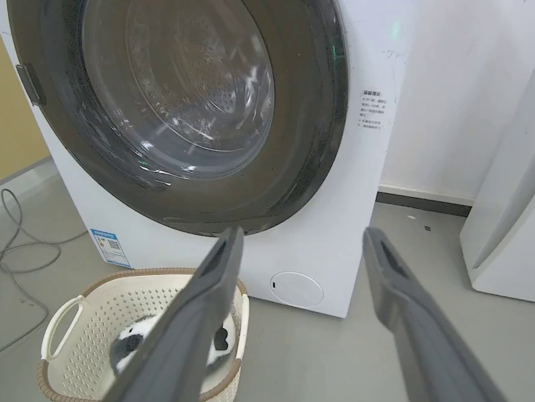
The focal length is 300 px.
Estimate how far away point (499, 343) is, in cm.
64.1
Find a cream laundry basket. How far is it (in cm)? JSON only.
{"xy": [133, 294], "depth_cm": 58.6}
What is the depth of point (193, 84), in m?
0.459
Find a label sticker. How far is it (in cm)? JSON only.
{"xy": [373, 102], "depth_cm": 36.9}
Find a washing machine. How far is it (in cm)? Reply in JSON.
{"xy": [214, 103], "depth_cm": 46.8}
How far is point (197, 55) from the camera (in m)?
0.429
